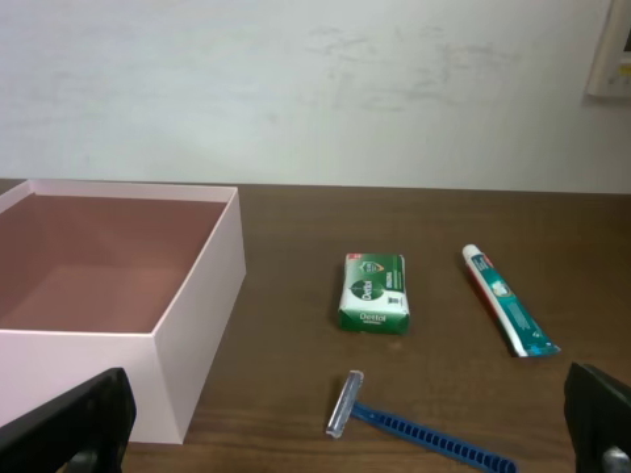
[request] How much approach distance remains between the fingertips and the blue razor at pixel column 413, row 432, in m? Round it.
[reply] Roughly 0.12 meters ahead of the tips.
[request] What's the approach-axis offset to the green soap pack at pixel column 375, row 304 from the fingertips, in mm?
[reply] 221 millimeters from the fingertips.
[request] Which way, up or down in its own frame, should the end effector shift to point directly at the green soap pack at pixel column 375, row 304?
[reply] For pointing at the green soap pack at pixel column 375, row 304, the required vertical shift in the gripper's frame is down.
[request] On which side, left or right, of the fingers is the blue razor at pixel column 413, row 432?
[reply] Pretty sure it's right.
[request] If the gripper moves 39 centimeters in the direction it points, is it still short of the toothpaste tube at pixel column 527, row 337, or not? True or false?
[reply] False.
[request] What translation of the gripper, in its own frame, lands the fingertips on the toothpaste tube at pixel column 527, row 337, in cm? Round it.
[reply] It's 15 centimeters right, 14 centimeters down and 20 centimeters forward.
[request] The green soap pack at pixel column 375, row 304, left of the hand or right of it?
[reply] Easy: right.
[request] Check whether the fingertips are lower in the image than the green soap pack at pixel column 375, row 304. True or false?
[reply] True.
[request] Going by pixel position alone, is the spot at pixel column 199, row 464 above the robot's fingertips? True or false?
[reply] False.
